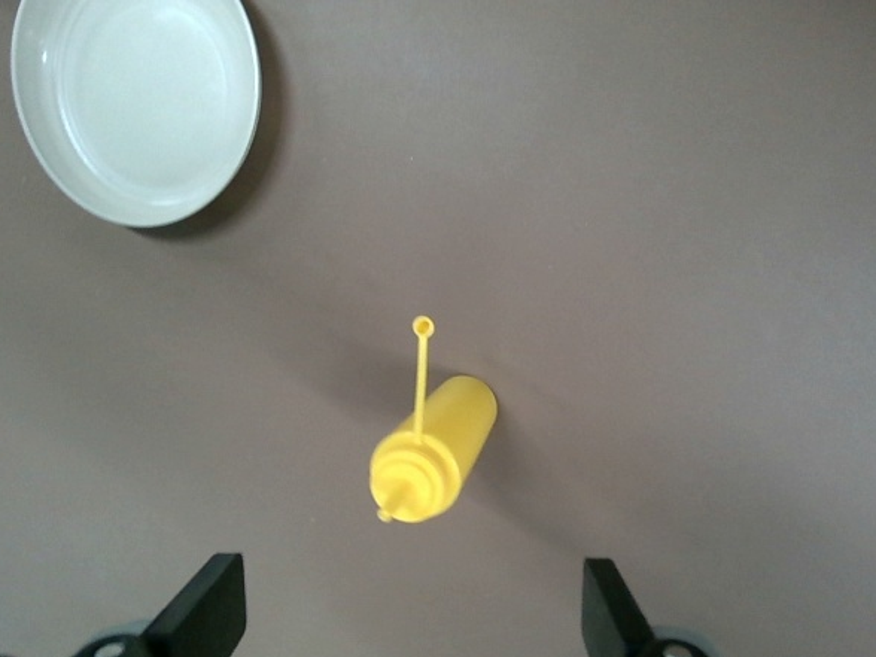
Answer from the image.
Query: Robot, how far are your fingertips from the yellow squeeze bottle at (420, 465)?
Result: About 11.6 centimetres from the yellow squeeze bottle at (420, 465).
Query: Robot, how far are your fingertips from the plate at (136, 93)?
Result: About 43.4 centimetres from the plate at (136, 93).
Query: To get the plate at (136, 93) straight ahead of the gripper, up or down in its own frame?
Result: To aim directly at the plate at (136, 93), the end effector must shift, in its own frame, up.
